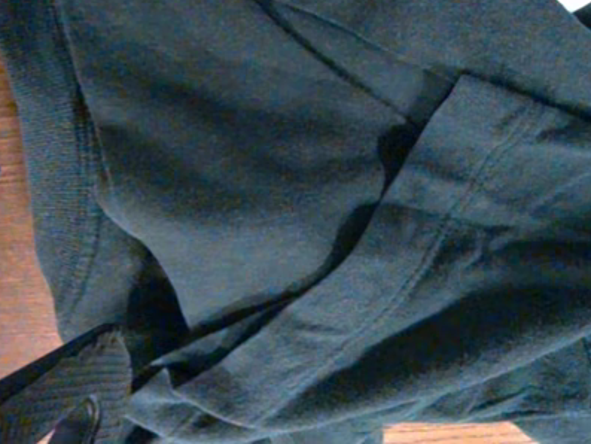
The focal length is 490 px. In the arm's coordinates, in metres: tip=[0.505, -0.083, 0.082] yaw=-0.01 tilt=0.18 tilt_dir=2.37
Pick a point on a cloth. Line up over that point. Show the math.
Cloth: pixel (372, 181)
Where the gripper would land: (384, 241)
Offset right in the picture: about -0.005 m
Offset up in the picture: about 0.015 m
Picture right, in the arm's axes = (cos(yaw), sin(yaw)) = (cos(-0.01), sin(-0.01)) = (1.000, -0.010)
Picture up, in the arm's axes = (-sin(yaw), cos(yaw)) = (0.010, 1.000)
Move = offset right * picture right + offset up * picture up = -0.005 * (1.000, -0.010) + 0.015 * (0.010, 1.000) = (-0.005, 0.015) m
New position = tip + move = (0.505, -0.083) + (-0.005, 0.015) = (0.500, -0.068) m
Distance to move = sqrt((-0.005)^2 + 0.015^2) = 0.016 m
Lined up to begin with (within 0.02 m)? 0.016 < 0.02, so yes
